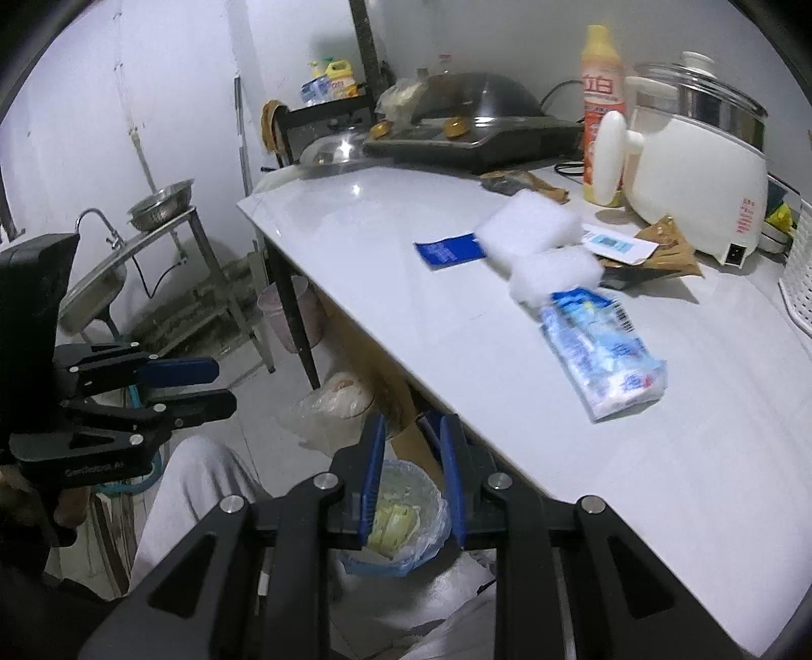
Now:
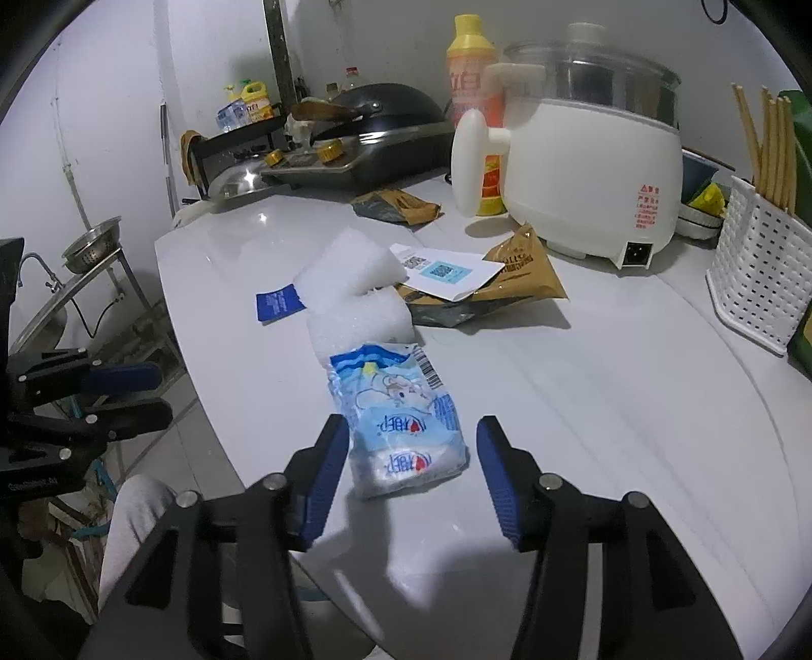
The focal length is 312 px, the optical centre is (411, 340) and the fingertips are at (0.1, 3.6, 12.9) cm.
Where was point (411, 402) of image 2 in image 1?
[626, 336]
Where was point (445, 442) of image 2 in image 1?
[656, 369]
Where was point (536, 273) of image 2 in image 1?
[683, 254]
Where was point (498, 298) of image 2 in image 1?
[659, 268]
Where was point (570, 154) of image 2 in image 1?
[693, 163]
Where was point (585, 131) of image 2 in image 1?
[704, 147]
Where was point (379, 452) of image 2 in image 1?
[616, 372]
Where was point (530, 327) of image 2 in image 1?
[672, 299]
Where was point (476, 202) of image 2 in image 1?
[612, 192]
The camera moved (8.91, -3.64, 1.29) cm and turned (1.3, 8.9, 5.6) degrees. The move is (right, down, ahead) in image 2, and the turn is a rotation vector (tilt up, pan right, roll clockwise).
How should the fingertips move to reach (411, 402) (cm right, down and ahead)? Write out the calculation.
Match in image 1: (626, 336)
Lens distortion: too large to triangulate
Depth: about 13.8 cm
Right of the camera = (x - centre x) * depth / focal length = (411 - 411) * 13.8 / 312 = 0.0 cm
Down from the camera = (y - centre y) * depth / focal length = (402 - 340) * 13.8 / 312 = 2.7 cm
Offset = (right, down, depth) - fingertips = (0.0, 2.7, 13.8) - (0.1, 3.6, 12.9) = (-0.1, -0.9, 0.9) cm
Between the fingers? maybe
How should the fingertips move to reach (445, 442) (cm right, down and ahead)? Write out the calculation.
Match in image 1: (656, 369)
Lens distortion: too large to triangulate
Depth: about 12.3 cm
Right of the camera: about 1.4 cm
Down from the camera: about 4.2 cm
Offset = (right, down, depth) - fingertips = (1.4, 4.2, 12.3) - (0.1, 3.6, 12.9) = (1.3, 0.6, -0.6) cm
Between the fingers? yes
